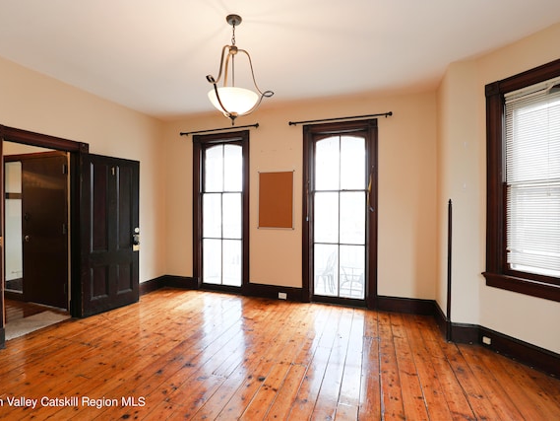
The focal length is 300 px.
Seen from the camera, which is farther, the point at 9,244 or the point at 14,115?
the point at 9,244

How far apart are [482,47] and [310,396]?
3.42 metres

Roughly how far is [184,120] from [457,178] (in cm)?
416

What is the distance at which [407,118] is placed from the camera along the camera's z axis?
4.00m

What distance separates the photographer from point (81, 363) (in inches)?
105

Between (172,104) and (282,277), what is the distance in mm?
3008

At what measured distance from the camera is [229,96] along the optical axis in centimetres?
229

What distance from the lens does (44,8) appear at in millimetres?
2257

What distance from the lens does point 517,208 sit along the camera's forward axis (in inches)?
112

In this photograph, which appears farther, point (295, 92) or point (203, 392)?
point (295, 92)

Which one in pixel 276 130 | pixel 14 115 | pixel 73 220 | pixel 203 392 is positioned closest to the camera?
pixel 203 392

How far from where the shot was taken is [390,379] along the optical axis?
247cm

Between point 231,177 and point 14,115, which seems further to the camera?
point 231,177

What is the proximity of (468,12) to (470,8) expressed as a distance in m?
0.05

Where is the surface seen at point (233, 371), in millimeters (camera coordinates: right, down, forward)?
(-392, 1356, 2564)

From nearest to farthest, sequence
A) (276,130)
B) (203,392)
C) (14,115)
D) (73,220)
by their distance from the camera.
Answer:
(203,392), (14,115), (73,220), (276,130)

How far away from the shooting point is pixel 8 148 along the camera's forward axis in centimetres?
440

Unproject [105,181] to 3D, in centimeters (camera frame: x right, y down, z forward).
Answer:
(-231, -38, 400)

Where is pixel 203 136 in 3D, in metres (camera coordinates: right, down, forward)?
(-1.27, -1.22, 4.99)

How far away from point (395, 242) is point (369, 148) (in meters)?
1.30

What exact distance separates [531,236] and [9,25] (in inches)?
189

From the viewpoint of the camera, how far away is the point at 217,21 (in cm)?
246

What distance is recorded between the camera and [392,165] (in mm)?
4064
